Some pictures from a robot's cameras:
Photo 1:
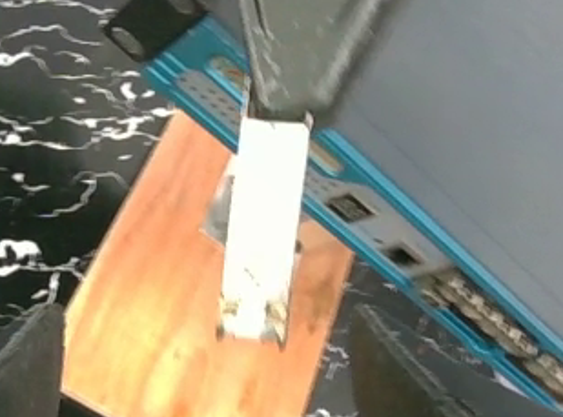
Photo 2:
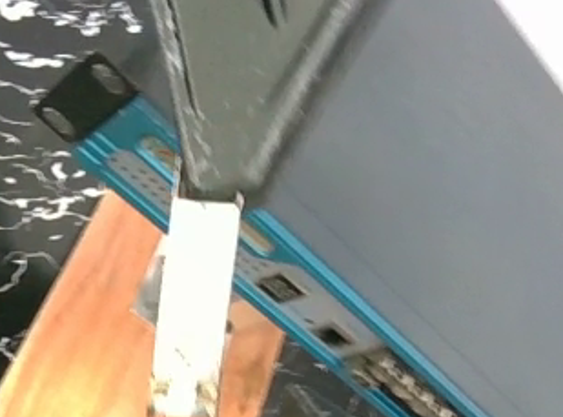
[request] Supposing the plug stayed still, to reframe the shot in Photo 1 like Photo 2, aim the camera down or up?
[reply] up
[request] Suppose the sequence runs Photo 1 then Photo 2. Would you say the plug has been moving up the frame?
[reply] no
